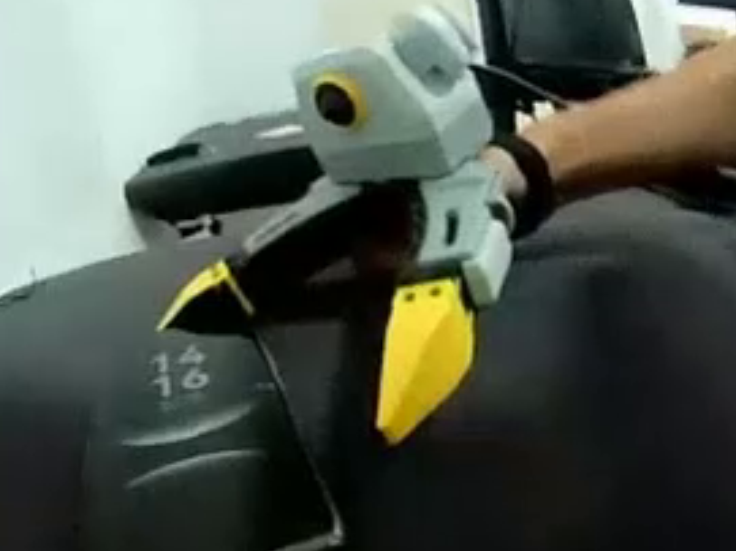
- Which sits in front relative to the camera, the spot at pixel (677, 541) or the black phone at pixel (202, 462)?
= spot at pixel (677, 541)
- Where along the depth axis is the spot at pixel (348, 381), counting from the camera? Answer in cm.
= 22.1
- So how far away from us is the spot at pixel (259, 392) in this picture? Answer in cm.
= 20.6
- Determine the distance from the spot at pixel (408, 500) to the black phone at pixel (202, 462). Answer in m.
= 0.067
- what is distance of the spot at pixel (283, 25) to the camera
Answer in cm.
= 193.0
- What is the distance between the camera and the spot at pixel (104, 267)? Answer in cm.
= 41.0
